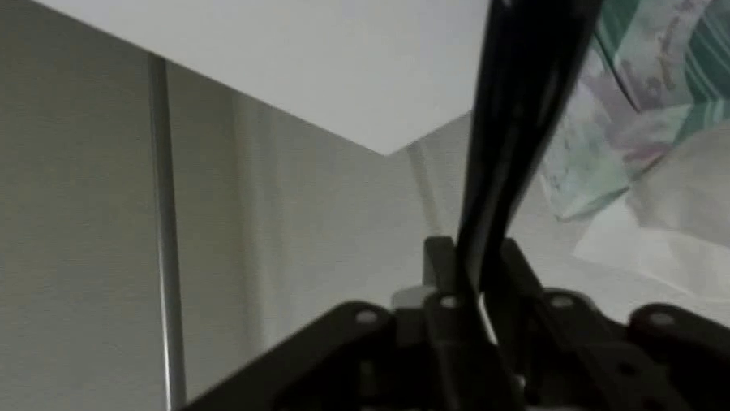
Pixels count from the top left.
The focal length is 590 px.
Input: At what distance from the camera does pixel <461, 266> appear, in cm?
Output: approx. 14.8 cm
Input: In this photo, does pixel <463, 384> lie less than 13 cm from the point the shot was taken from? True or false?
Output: true
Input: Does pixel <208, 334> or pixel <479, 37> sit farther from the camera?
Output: pixel <208, 334>
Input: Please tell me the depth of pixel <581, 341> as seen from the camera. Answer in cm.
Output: approx. 10.9 cm
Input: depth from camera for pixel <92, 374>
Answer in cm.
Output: approx. 69.0 cm
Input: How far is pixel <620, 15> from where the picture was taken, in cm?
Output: approx. 25.5 cm
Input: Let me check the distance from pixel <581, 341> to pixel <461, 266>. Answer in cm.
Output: approx. 4.3 cm
